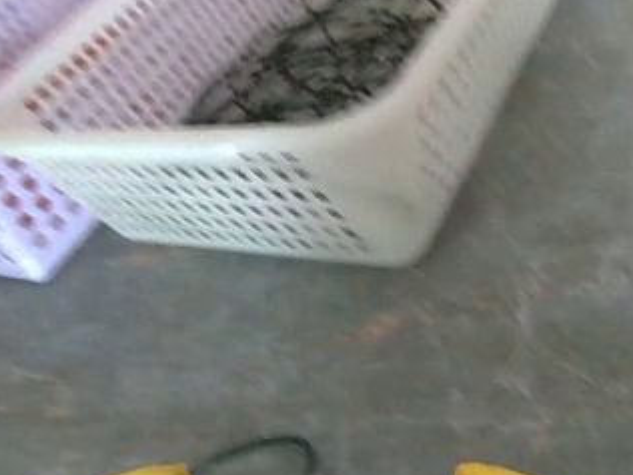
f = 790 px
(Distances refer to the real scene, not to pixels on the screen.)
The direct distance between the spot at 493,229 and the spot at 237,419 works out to 14.0 centimeters.
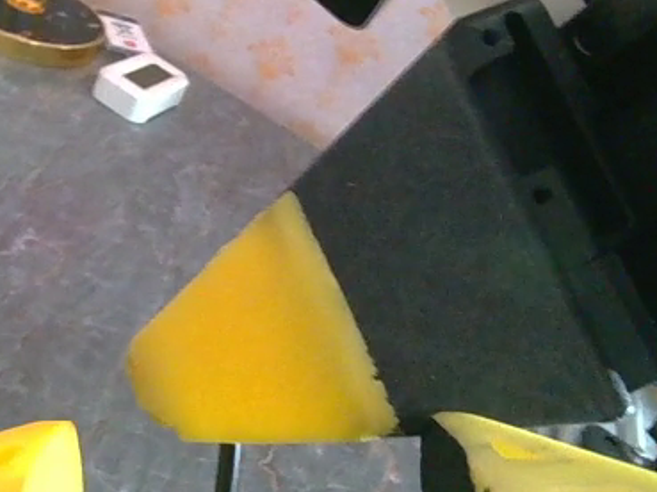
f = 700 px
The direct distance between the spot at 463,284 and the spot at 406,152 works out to 2.0 centimeters.
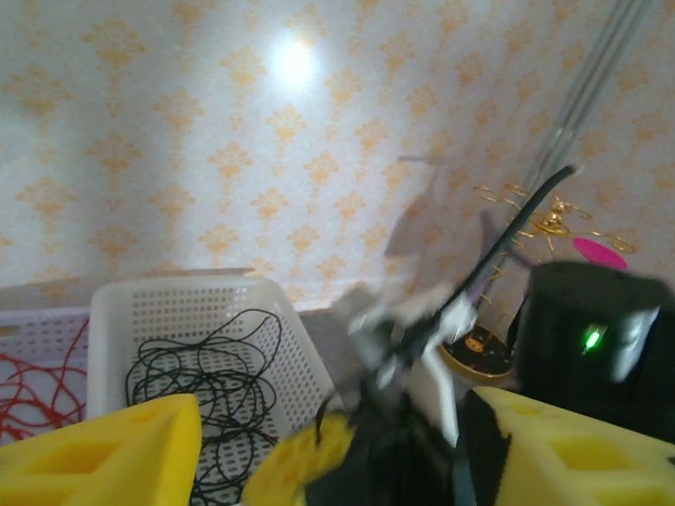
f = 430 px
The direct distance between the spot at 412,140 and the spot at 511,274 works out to 44.3 centimeters.
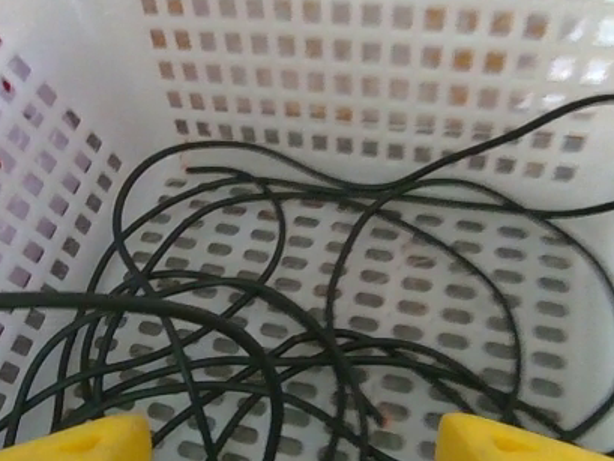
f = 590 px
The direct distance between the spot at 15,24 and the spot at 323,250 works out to 13.5 centimeters.
